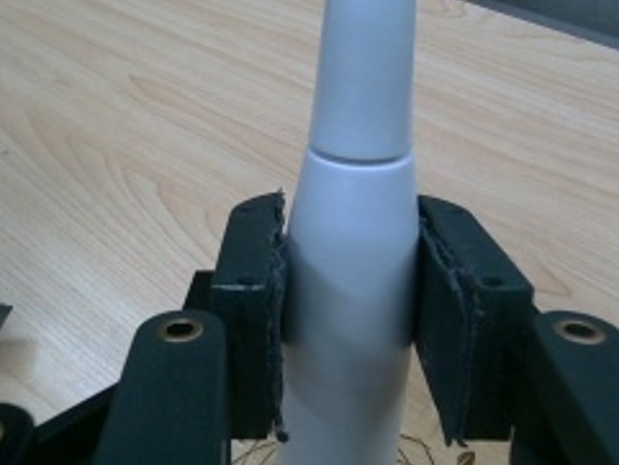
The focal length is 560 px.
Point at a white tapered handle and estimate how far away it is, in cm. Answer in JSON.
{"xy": [358, 217], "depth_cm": 8.4}
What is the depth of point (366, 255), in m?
0.09
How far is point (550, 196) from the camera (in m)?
0.27
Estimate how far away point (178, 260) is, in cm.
24.5
